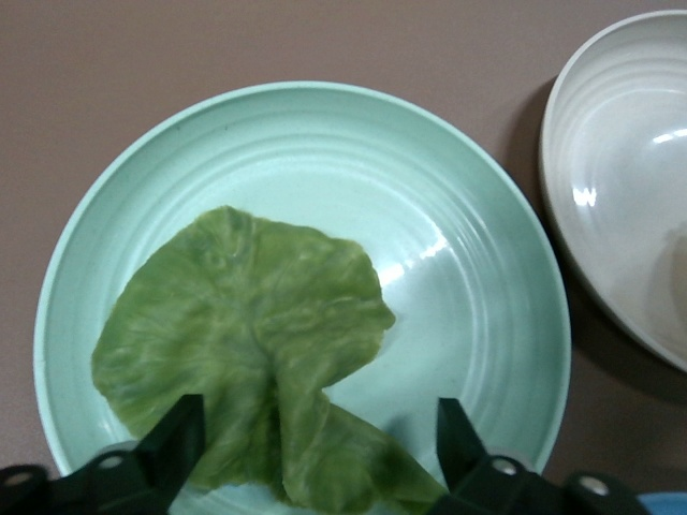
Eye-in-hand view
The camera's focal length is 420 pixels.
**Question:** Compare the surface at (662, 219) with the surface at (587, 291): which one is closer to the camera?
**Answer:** The surface at (587, 291).

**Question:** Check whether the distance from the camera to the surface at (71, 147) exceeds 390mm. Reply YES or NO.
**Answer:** NO.

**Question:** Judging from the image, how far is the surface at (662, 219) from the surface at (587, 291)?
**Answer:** 72mm.

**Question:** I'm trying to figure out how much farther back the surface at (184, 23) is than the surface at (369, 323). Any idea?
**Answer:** 45mm.

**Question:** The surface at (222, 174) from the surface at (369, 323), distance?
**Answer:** 93mm.

